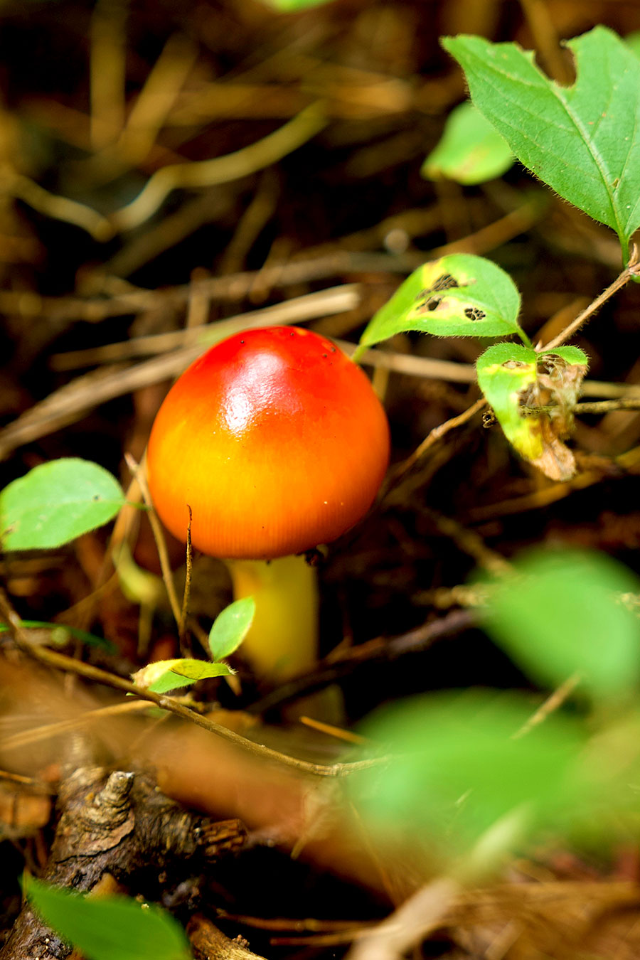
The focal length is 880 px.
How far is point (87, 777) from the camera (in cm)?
18.1
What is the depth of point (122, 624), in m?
0.247
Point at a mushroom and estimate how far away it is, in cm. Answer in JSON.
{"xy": [268, 473], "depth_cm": 17.1}
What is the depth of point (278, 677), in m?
0.221
